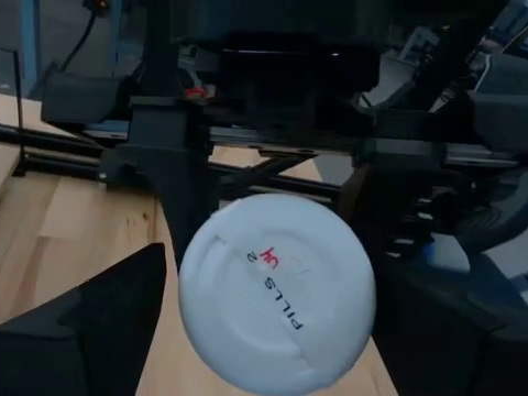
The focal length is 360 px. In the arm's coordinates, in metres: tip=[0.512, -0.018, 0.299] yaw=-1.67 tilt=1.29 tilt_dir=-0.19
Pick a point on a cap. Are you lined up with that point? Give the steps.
Cap: pixel (277, 300)
Spot straight below the gripper: (265, 263)
Error right in the picture ~ -0.001 m
Error up in the picture ~ -0.020 m
Picture right, in the arm's axes = (cos(yaw), sin(yaw)) = (cos(-1.67), sin(-1.67)) = (-0.099, -0.995)
Picture up, in the arm's axes = (-sin(yaw), cos(yaw)) = (0.995, -0.099)
Move = error right * picture right + error up * picture up = -0.001 * (-0.099, -0.995) + (-0.020) * (0.995, -0.099) = (-0.020, 0.003) m
Target = tip + move = (0.512, -0.018) + (-0.020, 0.003) = (0.492, -0.015) m
Distance to move = sqrt((-0.020)**2 + 0.003**2) = 0.02022 m
Lined up (within 0.02 m)? 0.02022 >= 0.02, so no
